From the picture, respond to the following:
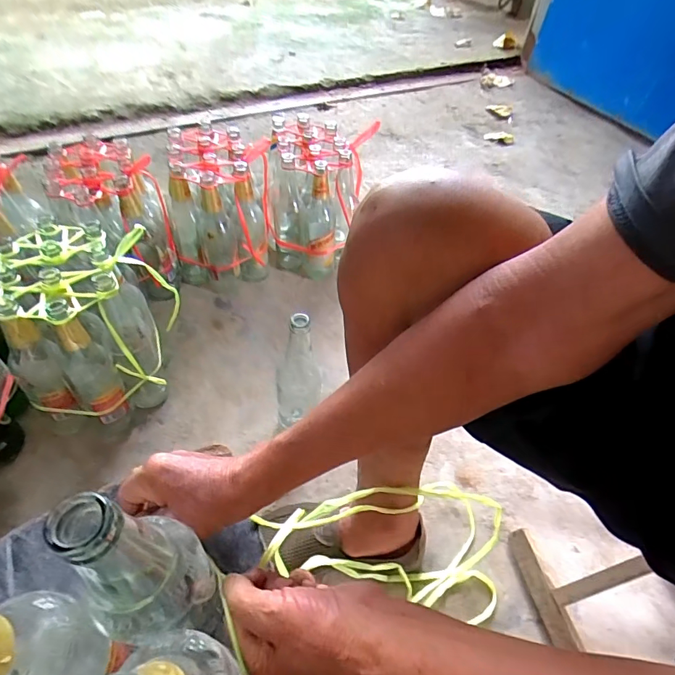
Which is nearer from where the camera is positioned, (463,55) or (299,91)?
(299,91)

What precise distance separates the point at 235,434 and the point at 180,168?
20.19 inches

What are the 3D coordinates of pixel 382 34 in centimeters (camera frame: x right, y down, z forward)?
(22.8, -154.7, 219.2)

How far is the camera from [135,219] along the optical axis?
0.825 metres

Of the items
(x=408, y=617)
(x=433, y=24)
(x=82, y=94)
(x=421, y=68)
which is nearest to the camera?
(x=408, y=617)

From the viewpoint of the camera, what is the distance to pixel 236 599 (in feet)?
1.019

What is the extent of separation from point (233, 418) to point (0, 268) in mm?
415

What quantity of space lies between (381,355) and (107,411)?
539mm

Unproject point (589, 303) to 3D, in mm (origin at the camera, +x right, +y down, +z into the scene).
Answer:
(143, -19, 244)

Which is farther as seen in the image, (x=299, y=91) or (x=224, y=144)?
(x=299, y=91)

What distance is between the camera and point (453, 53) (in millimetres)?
2080

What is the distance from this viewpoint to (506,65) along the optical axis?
6.576 feet

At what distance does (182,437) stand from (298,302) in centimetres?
41.1

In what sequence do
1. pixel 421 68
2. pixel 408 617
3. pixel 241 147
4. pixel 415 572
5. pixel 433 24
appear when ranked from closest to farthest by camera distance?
pixel 408 617
pixel 415 572
pixel 241 147
pixel 421 68
pixel 433 24

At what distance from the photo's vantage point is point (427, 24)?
7.526 feet

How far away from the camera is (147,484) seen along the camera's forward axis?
0.362 metres

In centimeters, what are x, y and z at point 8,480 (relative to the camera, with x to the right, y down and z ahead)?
(-51.7, 22.5, 67.4)

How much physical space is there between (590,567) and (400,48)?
2249 mm

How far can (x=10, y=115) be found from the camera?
1.449 meters

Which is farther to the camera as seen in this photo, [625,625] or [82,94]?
[82,94]

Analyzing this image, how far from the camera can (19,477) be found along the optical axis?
680 mm

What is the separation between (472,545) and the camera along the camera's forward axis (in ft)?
2.116

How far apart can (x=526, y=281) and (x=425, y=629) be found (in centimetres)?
23.2
